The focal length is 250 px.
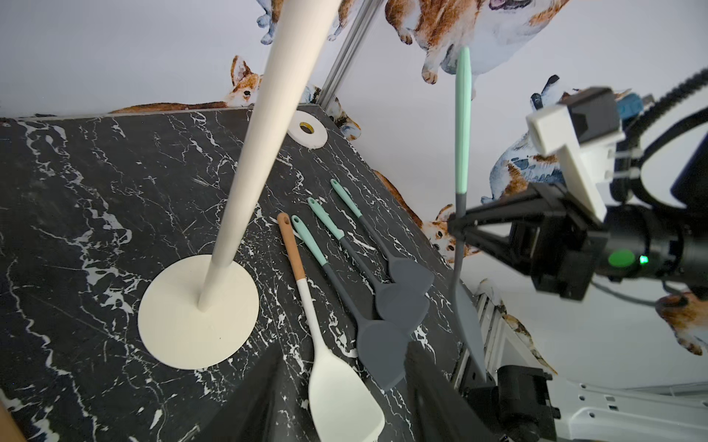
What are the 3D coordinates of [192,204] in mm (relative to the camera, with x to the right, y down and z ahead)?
(-243, -17, 391)

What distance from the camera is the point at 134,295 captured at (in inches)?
11.68

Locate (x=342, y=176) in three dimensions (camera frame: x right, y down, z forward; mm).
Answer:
(-11, -93, 631)

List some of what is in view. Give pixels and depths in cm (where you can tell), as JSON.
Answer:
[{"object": "kitchen utensil rack", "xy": [247, 183]}, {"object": "spatulas", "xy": [382, 348], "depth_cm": 40.6}]

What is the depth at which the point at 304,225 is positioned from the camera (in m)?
0.47

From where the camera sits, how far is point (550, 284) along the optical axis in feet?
0.67

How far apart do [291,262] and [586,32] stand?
640 mm

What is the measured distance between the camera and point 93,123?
0.38m

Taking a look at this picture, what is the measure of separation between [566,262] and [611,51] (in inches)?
18.85

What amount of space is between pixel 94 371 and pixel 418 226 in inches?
27.56

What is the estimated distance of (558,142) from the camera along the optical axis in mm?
182

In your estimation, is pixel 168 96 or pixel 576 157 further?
pixel 168 96

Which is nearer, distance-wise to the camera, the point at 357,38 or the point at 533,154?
the point at 533,154

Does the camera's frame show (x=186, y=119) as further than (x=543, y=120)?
Yes

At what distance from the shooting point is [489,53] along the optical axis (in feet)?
1.72

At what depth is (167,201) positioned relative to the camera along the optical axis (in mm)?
373

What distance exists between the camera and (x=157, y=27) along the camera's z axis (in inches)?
14.86

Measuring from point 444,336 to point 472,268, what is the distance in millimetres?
237
